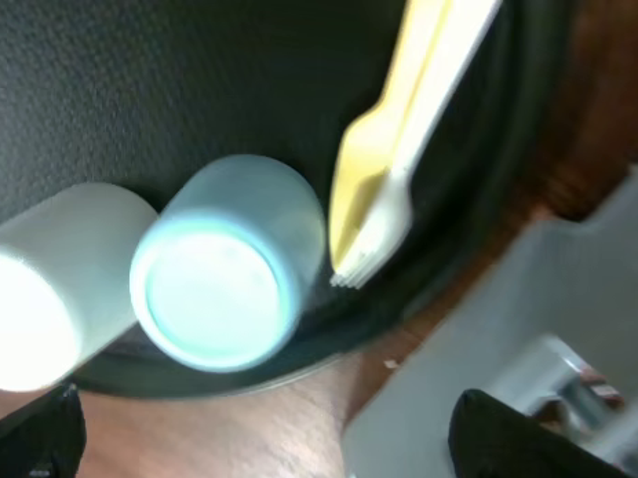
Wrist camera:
**If the image were mirrored left to right before planning, on which side, left or right, would the white cup at pixel (37,298) appear?**
right

**Which vertical edge of the picture, left or right, is nearest to the white cup at pixel (37,298)?**
left

